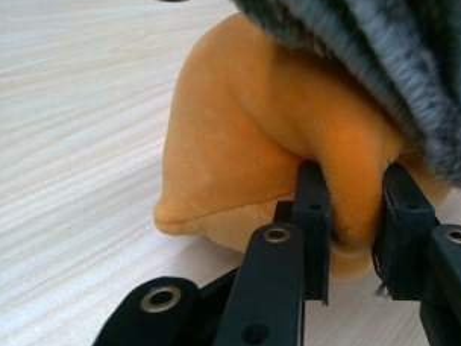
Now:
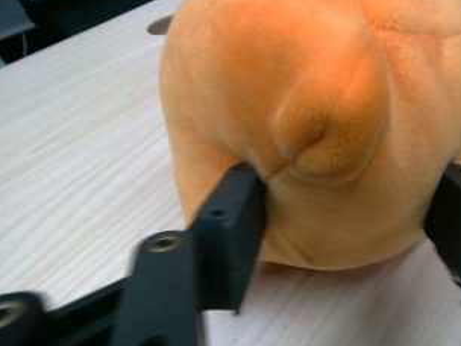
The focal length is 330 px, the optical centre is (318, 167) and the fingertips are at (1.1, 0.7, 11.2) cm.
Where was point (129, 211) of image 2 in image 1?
[90, 166]
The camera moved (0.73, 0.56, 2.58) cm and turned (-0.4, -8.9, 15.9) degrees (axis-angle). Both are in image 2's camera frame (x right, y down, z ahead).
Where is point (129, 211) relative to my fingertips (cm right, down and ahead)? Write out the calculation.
Same point in image 1: (90, 166)
Lens distortion: small
With the camera's turn undone = (90, 166) rotated by (0.4, 8.9, -15.9) degrees = (166, 214)
Shift in x = 166 - 129 = 37 px
Pixels from centre = 166 - 318 = -152 px
Depth = (focal length * move right - pixels from centre * move ahead) / shift = (330 * 0.73 - (-152) * 2.58) / 37 = (240.9 - (-392.16)) / 37 = 633.06 / 37 = 17.1 cm
Right of the camera = (x - centre x) * depth / focal length = (129 - 318) * 17.1 / 330 = -9.8 cm
Down from the camera = (y - centre y) * depth / focal length = (211 - 167) * 17.1 / 330 = 2.3 cm
From the fingertips = (right, down, depth) - fingertips = (-9.8, 2.3, 17.1) - (1.1, 0.7, 11.2) = (-10.9, 1.6, 5.9) cm
Would closing now pinch that exact spot? no
